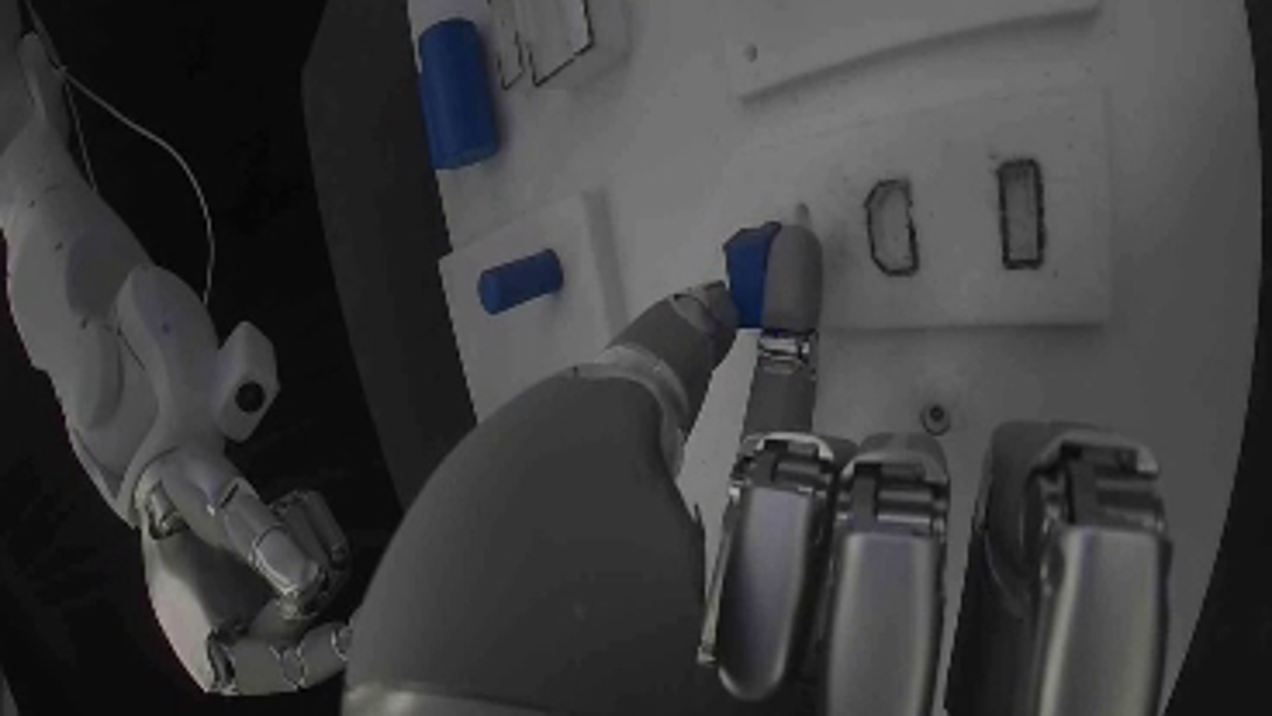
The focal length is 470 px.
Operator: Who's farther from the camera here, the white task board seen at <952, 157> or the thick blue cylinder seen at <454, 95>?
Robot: the thick blue cylinder
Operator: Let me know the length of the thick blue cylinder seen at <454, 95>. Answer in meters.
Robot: 0.061 meters
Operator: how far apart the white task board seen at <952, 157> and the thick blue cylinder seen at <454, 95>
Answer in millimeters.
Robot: 216 millimeters
